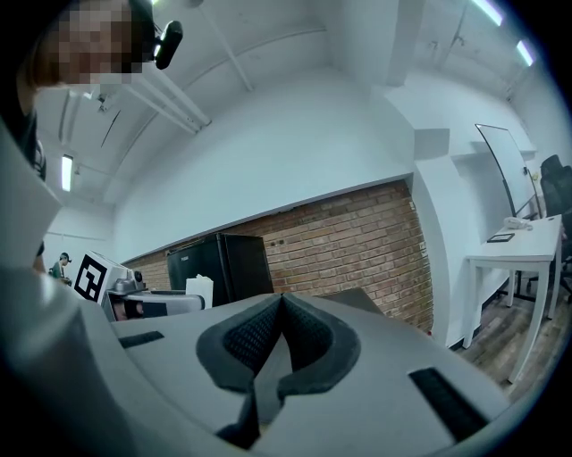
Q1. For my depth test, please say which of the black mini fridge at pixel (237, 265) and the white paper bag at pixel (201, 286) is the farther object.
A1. the black mini fridge

